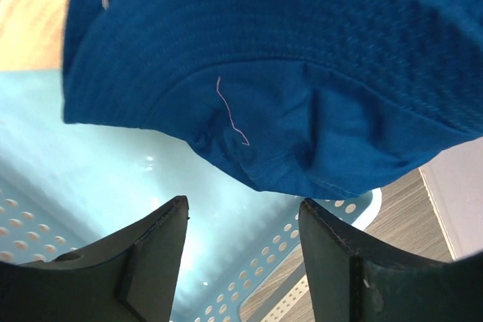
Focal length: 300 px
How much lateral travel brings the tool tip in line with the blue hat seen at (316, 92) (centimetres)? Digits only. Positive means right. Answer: 4.0
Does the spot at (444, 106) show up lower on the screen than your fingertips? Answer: no
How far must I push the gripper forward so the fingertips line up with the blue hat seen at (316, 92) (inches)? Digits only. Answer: 1.9
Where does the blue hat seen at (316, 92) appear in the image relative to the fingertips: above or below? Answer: above
